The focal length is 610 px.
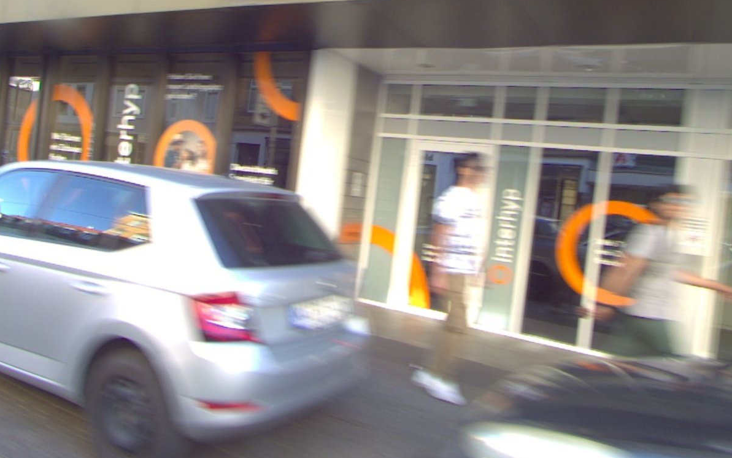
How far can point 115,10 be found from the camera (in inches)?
250

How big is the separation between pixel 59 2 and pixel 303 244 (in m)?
5.47

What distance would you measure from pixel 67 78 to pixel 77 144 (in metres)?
1.07

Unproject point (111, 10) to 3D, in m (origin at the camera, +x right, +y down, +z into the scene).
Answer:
(-2.81, -2.31, 6.39)

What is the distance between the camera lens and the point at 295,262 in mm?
3124

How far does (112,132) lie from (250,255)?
7.10 m

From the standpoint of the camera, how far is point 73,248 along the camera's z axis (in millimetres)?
3151

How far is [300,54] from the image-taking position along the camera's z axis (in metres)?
7.37

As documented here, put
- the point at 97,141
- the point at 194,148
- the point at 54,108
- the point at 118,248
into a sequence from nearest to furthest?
the point at 118,248 < the point at 194,148 < the point at 97,141 < the point at 54,108

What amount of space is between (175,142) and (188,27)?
1.88 metres

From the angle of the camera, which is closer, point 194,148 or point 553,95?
point 553,95

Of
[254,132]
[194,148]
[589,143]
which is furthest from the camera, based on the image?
[254,132]

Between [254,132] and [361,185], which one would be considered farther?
[254,132]

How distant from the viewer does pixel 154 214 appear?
297cm

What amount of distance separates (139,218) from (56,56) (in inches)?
305

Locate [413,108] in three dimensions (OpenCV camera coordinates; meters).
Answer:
(0.73, -1.81, 9.45)

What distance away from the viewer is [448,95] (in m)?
8.07

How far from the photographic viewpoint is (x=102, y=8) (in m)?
6.47

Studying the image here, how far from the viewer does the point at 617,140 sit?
6.87 m

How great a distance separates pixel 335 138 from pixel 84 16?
3177mm

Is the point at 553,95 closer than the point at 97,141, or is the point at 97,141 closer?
the point at 553,95

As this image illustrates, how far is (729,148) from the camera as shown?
6.39 metres

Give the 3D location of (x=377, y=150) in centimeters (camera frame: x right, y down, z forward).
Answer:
(14, -103, 821)
